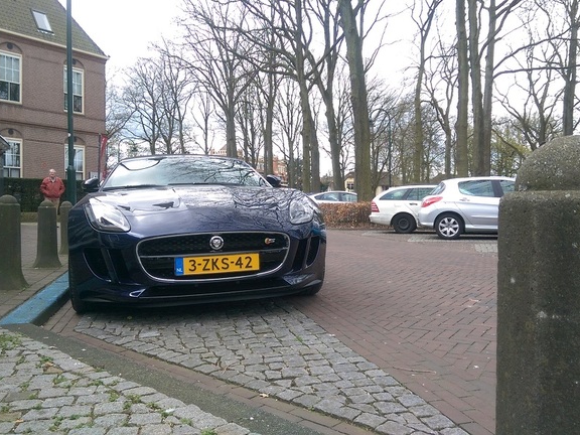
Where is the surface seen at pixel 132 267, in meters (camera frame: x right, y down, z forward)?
(-1.15, 0.36, 4.00)

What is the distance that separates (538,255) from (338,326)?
2642 mm

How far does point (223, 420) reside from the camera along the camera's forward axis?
245 centimetres

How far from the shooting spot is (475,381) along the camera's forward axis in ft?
10.1

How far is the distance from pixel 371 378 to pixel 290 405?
1.84 feet

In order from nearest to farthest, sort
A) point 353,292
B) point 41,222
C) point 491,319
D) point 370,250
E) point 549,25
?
1. point 491,319
2. point 353,292
3. point 41,222
4. point 370,250
5. point 549,25

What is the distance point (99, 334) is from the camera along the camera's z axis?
4027 mm

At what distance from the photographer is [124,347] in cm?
371

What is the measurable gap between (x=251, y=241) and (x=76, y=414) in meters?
1.96

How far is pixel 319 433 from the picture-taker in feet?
7.90

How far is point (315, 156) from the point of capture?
95.7ft

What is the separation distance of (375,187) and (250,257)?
1798 inches

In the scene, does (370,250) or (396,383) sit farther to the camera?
(370,250)

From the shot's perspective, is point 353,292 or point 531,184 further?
point 353,292

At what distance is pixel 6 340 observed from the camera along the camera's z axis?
3.65m

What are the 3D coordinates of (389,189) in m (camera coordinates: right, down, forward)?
(3.00, -0.84, 16.50)

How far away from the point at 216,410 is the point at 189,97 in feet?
122

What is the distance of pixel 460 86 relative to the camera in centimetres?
1847

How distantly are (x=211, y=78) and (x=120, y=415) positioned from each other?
29957mm

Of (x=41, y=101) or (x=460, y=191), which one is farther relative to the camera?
(x=41, y=101)

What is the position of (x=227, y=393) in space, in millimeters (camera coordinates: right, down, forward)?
(-332, 929, 2896)

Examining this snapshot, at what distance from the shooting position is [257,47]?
23.8m

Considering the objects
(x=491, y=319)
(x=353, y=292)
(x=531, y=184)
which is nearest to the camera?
(x=531, y=184)
